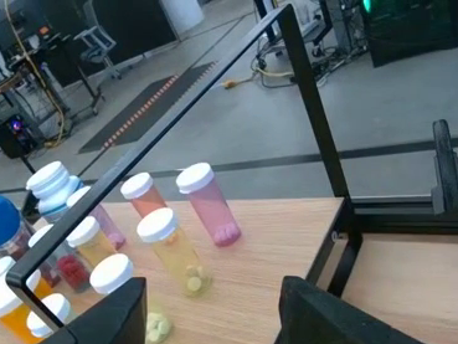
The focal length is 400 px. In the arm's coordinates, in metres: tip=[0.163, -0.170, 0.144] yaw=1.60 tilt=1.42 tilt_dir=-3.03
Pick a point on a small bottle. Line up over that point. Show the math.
Small bottle: pixel (195, 180)
Going straight down, the gripper lands: below the image
Gap right in the image ~ -0.020 m
Gap up in the image ~ 0.169 m
Image right, in the arm's axes = (cos(yaw), sin(yaw)) = (cos(1.60), sin(1.60)) = (-0.029, 1.000)
Image up, in the arm's axes = (-sin(yaw), cos(yaw)) = (-1.000, -0.029)
Move = gap right * image right + gap up * image up = -0.020 * (-0.029, 1.000) + 0.169 * (-1.000, -0.029) = (-0.168, -0.025) m
Goal = tip + move = (0.163, -0.170) + (-0.168, -0.025) = (-0.005, -0.195) m
Length of the move = sqrt((-0.168)**2 + (-0.025)**2) = 0.170 m
Lined up to begin with (within 0.02 m)? 0.170 >= 0.02, so no
